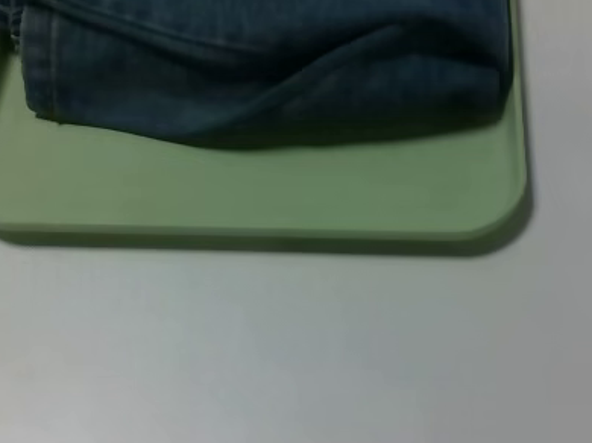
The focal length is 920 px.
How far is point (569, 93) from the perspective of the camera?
42.3 centimetres

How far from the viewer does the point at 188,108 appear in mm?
416

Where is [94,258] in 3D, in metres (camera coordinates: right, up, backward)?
(-0.085, -0.016, -0.393)

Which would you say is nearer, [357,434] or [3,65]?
[357,434]

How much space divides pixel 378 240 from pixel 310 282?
0.113 feet

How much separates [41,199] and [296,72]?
125mm

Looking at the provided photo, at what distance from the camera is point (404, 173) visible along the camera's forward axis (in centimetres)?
40.2

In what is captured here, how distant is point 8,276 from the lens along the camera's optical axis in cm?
39.1

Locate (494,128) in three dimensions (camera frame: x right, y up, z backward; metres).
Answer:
(0.088, 0.042, -0.412)

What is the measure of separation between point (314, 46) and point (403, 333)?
12.9 centimetres

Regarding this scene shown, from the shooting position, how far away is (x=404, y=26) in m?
0.397

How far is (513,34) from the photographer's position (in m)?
0.431

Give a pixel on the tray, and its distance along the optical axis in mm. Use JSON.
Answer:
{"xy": [243, 202], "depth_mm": 400}

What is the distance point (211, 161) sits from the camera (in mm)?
413

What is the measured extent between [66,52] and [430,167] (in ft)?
0.553

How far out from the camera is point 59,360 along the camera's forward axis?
368 mm

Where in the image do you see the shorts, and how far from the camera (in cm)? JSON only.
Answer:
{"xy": [273, 14], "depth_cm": 40.1}
